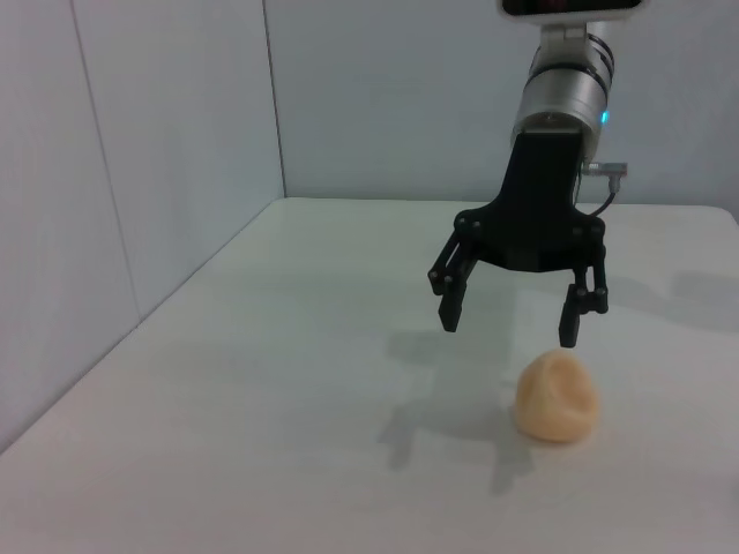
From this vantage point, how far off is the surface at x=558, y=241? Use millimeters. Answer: 427 mm
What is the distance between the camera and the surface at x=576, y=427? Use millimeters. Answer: 469 mm
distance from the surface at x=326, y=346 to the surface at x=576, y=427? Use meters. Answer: 0.23 m
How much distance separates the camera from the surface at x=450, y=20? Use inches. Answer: 32 in
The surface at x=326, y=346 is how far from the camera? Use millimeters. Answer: 613 mm
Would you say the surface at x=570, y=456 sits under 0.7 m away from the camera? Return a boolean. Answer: True
